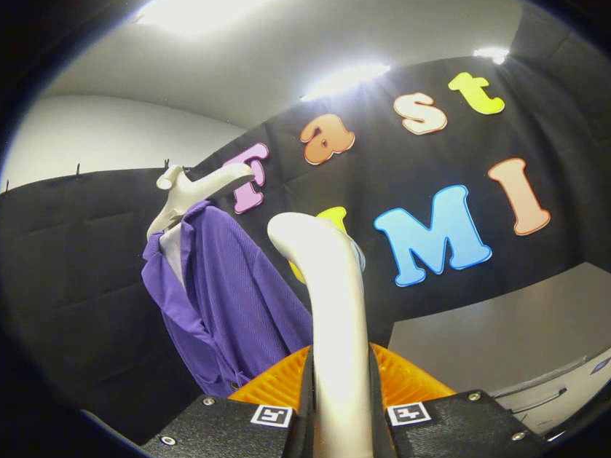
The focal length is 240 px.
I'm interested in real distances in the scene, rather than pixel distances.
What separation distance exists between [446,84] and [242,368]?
3.863 ft

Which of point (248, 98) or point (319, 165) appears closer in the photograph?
point (319, 165)

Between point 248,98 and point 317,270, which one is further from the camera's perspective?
point 248,98

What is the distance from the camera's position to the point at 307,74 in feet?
7.521

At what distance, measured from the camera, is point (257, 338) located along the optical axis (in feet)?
1.092

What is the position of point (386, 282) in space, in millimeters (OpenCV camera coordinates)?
(278, 214, 775)

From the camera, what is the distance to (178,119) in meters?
2.032

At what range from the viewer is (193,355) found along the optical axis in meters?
0.421

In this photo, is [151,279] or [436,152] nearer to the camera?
[151,279]

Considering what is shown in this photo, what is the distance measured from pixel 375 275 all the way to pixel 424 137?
0.594m

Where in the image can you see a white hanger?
[192,191]

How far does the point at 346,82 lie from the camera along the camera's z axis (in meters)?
0.875

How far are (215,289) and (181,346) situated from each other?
10.12 inches

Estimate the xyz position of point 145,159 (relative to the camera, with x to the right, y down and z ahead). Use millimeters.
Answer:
(-1343, -672, 1560)

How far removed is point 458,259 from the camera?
0.645 meters

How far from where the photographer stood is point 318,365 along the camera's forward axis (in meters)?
0.100

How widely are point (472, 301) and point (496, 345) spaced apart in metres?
0.444

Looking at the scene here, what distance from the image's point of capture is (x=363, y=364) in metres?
0.097
